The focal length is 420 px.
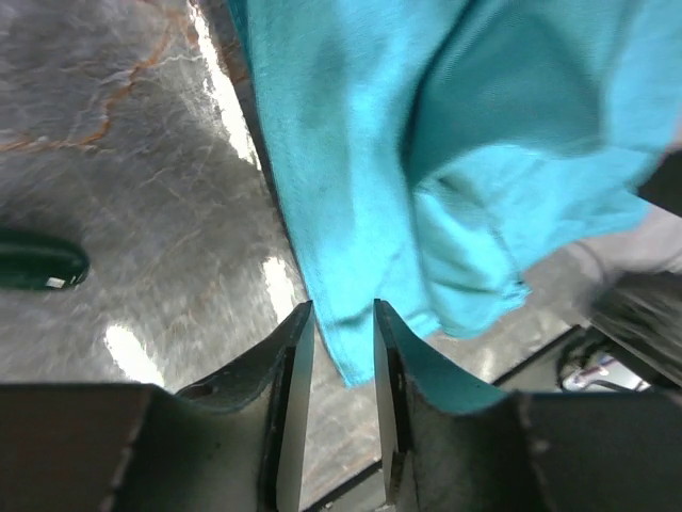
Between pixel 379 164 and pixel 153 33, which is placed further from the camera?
pixel 379 164

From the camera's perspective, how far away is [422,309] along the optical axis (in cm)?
22.8

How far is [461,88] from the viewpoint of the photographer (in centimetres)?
14.3

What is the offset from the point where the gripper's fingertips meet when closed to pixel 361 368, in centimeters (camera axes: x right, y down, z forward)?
(1.0, 4.2, 7.9)

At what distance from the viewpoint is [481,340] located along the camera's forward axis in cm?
30.3

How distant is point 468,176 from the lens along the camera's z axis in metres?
0.186

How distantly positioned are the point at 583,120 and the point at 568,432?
14.1 centimetres

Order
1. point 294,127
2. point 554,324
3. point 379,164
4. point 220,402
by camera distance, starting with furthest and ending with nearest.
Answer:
point 554,324
point 379,164
point 294,127
point 220,402

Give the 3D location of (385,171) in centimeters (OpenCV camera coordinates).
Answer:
(1.5, -3.3, 16.0)

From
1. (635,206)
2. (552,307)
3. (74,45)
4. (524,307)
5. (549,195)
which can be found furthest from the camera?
(552,307)

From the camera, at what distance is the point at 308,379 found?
0.127 m

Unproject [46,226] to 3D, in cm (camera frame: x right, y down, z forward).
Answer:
(-7.9, -0.8, 10.8)

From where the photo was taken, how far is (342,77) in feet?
0.425

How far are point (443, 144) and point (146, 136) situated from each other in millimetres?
91

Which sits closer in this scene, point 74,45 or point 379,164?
point 74,45

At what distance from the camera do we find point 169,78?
10.5 centimetres

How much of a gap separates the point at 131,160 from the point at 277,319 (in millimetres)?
87

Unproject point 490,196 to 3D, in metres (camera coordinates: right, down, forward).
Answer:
(0.071, -0.030, 0.206)

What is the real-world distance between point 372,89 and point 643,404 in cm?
12.5

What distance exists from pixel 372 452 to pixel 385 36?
0.924 ft

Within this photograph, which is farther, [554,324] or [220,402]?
[554,324]

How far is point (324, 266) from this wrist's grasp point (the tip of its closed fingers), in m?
0.028

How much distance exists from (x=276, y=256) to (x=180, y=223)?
39 mm

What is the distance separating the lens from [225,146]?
0.122 meters

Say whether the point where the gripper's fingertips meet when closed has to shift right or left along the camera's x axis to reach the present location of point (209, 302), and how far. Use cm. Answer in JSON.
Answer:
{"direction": "left", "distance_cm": 4.8}

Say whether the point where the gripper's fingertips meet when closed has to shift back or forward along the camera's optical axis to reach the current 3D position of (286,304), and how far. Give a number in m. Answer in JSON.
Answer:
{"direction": "forward", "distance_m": 0.024}

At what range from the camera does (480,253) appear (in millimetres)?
174
